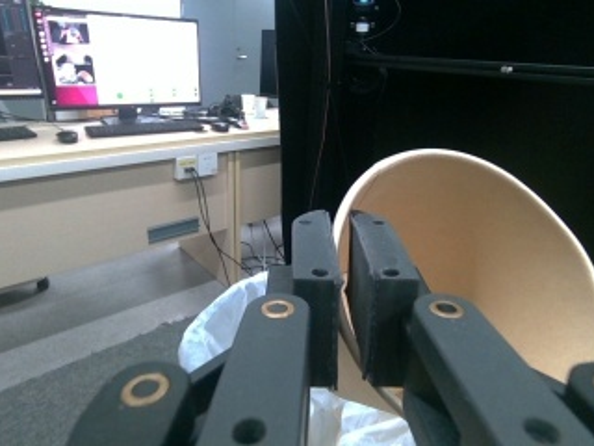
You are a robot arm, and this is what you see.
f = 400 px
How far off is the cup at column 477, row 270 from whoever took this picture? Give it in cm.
18.1 cm

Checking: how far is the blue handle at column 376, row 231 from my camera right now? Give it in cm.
Not in view

